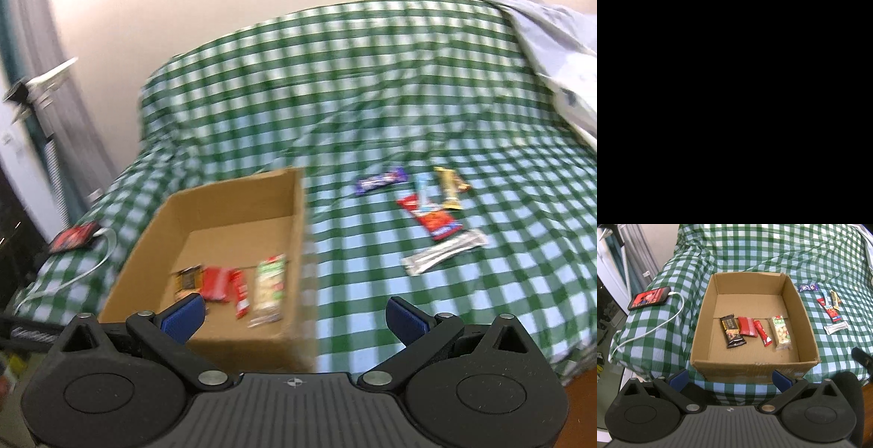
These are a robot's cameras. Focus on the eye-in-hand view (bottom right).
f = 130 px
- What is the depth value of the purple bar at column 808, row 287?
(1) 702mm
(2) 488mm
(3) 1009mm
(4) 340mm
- 2
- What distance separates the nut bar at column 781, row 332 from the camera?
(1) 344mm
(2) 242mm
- 1
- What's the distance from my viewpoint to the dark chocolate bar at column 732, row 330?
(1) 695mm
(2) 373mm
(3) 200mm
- 2
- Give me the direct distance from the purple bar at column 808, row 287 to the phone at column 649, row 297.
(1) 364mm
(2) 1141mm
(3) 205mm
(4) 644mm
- 4
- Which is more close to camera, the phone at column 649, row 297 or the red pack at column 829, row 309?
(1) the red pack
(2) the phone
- 2
